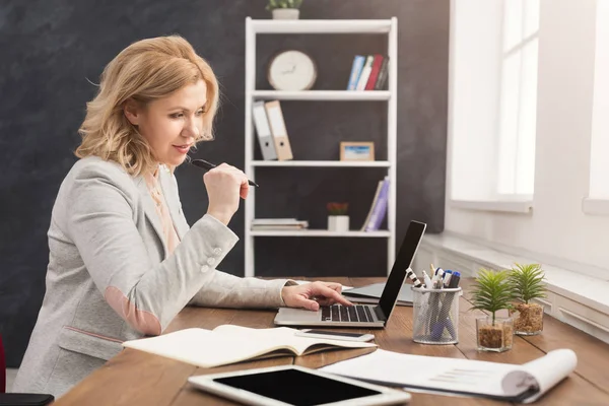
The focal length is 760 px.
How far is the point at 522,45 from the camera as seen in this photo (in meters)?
3.44

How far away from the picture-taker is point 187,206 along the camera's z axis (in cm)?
426

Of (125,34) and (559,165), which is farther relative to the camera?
(125,34)

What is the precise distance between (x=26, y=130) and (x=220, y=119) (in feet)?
3.55

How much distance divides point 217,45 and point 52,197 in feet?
4.13

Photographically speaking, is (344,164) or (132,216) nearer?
(132,216)

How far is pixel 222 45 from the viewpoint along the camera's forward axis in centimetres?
421

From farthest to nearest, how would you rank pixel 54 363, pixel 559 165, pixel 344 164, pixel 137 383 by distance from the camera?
1. pixel 344 164
2. pixel 559 165
3. pixel 54 363
4. pixel 137 383

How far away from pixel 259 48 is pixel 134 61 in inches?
97.6

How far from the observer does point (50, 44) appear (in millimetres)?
4230

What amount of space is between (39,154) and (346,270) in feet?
6.02

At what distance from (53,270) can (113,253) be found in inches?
10.8

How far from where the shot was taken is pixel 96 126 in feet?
5.89

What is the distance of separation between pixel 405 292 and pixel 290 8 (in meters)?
2.35

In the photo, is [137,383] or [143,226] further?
[143,226]

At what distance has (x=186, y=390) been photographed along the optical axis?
106cm

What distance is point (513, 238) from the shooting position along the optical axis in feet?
10.1

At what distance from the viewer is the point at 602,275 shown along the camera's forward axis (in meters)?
2.16

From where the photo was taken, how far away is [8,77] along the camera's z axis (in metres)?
4.25

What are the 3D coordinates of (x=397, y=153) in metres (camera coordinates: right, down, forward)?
(0.52, -0.27, 4.23)

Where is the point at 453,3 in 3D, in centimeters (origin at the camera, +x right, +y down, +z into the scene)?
(81, -108, 412)

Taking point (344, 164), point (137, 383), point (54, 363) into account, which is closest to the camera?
point (137, 383)

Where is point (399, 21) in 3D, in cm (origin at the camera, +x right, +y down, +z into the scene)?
(52, -100, 421)
